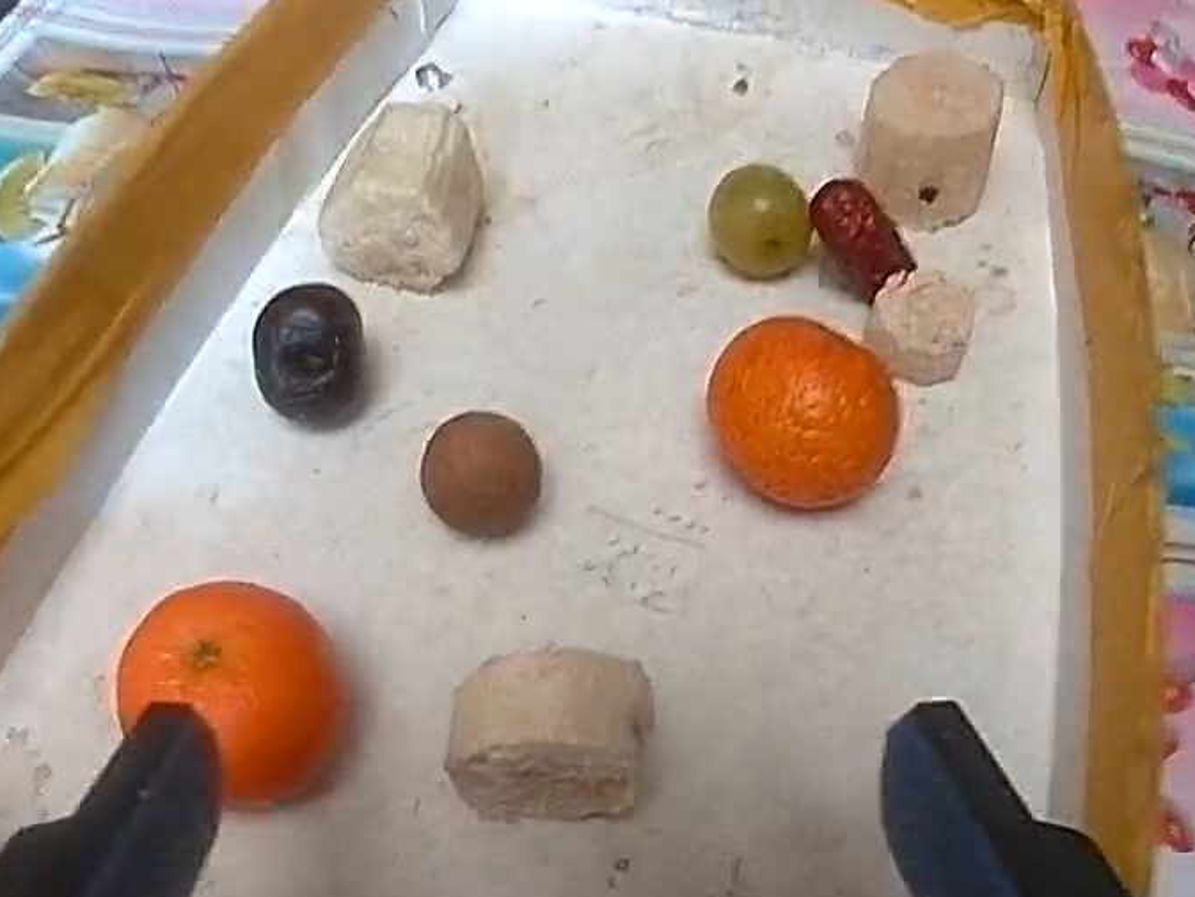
1. need width of the pale sugarcane chunk at column 547, row 730
Answer in mm.
It's about 27 mm across.
2. Can you measure the red date at column 853, row 226 to the pale sugarcane chunk at column 547, row 730? Answer in mm.
~129 mm
